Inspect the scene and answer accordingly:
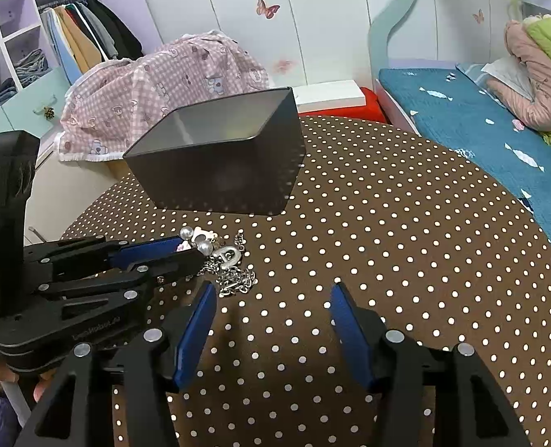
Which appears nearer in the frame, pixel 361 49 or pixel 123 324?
pixel 123 324

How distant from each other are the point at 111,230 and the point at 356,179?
260mm

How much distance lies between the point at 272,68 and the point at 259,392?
147.6 centimetres

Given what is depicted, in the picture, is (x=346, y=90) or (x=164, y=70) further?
(x=346, y=90)

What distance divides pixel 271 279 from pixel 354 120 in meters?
0.212

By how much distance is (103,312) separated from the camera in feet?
0.273

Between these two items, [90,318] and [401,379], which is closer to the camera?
[401,379]

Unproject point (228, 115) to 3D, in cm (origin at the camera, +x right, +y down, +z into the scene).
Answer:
(-3.8, -8.6, 18.9)

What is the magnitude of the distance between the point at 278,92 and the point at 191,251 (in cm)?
15.4

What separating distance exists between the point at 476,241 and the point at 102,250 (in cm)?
25.8

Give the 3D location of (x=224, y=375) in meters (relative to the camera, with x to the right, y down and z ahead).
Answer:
(-0.029, 0.085, 0.123)

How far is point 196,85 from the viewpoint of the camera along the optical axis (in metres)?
0.852

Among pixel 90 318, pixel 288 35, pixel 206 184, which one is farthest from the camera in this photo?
pixel 288 35

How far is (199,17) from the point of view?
99.5cm

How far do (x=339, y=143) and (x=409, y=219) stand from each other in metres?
0.119

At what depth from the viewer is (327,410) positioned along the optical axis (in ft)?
0.322

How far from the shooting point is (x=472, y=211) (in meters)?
0.150

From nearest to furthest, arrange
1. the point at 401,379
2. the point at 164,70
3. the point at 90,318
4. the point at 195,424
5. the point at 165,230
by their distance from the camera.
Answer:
1. the point at 401,379
2. the point at 90,318
3. the point at 195,424
4. the point at 165,230
5. the point at 164,70

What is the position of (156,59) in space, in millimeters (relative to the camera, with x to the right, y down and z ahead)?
(-391, -544, 645)

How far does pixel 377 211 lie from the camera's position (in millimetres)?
175

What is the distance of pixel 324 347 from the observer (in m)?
0.122

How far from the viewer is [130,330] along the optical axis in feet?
0.305

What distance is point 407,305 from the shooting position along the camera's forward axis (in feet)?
0.408
